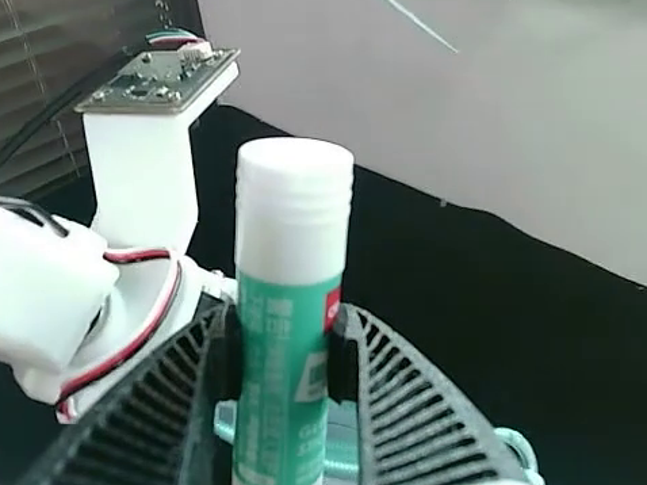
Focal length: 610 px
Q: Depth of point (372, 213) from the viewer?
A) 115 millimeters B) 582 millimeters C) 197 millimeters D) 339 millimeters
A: B
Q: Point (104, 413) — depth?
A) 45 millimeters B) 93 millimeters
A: B
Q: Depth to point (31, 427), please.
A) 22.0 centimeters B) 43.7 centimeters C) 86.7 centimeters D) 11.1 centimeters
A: B
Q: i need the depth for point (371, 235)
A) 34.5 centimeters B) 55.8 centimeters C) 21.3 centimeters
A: B
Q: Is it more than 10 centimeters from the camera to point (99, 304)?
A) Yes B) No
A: A
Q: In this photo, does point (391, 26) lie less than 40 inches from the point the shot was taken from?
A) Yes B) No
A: A
